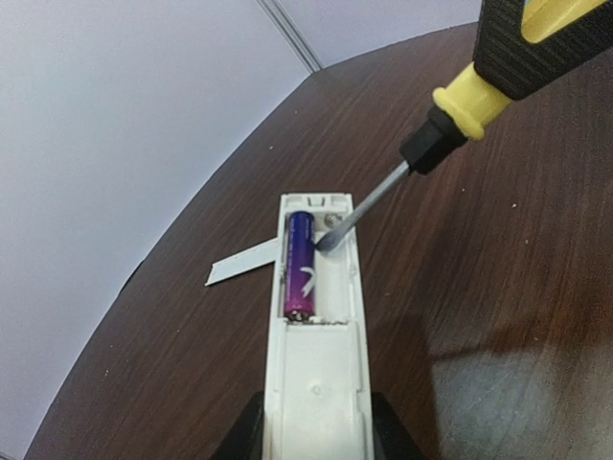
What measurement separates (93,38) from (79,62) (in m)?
0.057

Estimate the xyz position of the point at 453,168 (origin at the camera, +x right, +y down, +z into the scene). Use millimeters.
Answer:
(107, -56, 229)

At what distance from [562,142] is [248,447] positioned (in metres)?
0.255

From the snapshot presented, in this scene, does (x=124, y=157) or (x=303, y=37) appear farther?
(x=303, y=37)

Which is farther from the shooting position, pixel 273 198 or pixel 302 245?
pixel 273 198

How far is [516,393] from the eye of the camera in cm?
11.2

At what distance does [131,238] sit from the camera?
53.0 centimetres

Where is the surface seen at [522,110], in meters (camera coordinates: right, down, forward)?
(0.178, -0.111, 0.222)

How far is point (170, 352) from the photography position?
0.937 ft

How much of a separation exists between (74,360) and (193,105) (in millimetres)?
553

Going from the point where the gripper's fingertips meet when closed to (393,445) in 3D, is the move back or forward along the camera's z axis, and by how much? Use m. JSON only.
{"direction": "back", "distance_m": 0.029}

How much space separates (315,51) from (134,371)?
31.26 inches

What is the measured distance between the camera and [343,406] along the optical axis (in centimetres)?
7.7

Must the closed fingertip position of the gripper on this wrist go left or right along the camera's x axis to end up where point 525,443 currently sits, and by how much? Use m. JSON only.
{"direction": "right", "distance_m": 0.086}

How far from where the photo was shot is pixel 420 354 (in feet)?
0.506

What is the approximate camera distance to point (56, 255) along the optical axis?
440 mm

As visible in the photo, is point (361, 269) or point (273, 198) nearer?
point (361, 269)

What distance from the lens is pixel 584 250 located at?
0.424 feet

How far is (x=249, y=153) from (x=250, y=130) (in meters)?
0.154

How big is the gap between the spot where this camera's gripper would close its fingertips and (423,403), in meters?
0.071

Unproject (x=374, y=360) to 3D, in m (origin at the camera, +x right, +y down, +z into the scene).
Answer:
(0.033, 0.066, 0.167)

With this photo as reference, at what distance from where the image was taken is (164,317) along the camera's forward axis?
1.116ft

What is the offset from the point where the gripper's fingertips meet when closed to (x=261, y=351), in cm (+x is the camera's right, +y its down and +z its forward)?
(-4.0, 2.7, 12.8)

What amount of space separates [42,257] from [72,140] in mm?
212

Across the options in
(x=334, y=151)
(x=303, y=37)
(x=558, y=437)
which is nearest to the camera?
(x=558, y=437)

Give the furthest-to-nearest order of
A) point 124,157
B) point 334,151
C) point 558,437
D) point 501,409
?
point 124,157 → point 334,151 → point 501,409 → point 558,437

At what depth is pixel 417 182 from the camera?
0.244 meters
